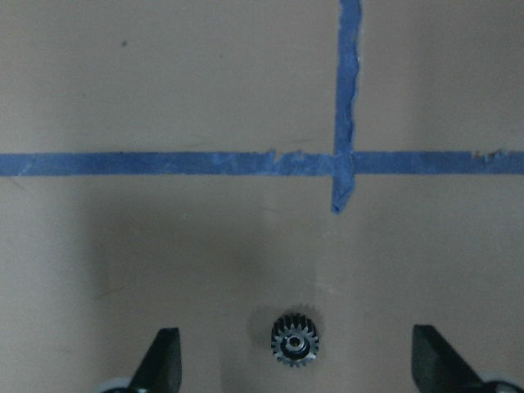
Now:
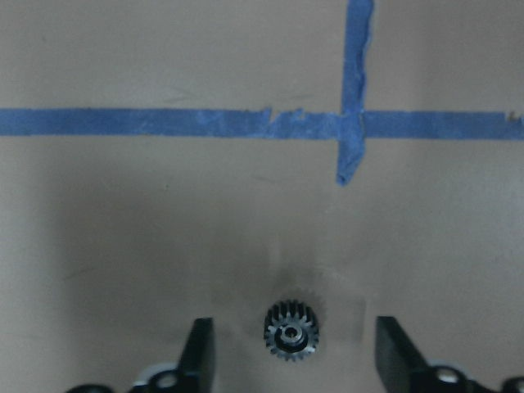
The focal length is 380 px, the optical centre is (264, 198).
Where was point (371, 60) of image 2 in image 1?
[358, 110]
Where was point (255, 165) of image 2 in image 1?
[262, 198]
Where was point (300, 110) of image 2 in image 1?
[299, 151]
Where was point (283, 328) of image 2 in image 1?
[288, 338]
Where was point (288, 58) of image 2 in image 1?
[289, 109]
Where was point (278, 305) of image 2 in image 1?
[283, 318]
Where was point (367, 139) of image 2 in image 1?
[356, 175]
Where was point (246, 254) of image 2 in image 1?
[255, 274]
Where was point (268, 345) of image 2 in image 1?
[274, 354]
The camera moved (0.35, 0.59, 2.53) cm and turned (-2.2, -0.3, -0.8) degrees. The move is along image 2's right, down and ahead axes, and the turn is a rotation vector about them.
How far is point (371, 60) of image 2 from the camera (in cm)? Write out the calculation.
Match in image 1: (358, 110)
Lens distortion: small
With the camera's turn undone = (358, 110) rotated by (2.2, 0.3, 0.8) degrees = (362, 96)
Disparity in y = 96 - 60 = 36 px
Pixels from centre = 96 - 198 = -102 px
Depth = (focal length * move down - pixels from centre * move ahead) / disparity = (380 * 0.59 - (-102) * 2.53) / 36 = (224.2 - (-258.06)) / 36 = 482.26 / 36 = 13.4 cm
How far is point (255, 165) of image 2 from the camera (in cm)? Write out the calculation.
Match in image 1: (262, 198)
Lens distortion: small
With the camera's turn undone = (262, 198) rotated by (2.2, 0.3, 0.8) degrees = (264, 183)
Disparity in y = 183 - 165 = 18 px
Pixels from centre = 183 - 198 = -15 px
Depth = (focal length * move down - pixels from centre * move ahead) / disparity = (380 * 0.59 - (-15) * 2.53) / 18 = (224.2 - (-37.95)) / 18 = 262.15 / 18 = 14.6 cm
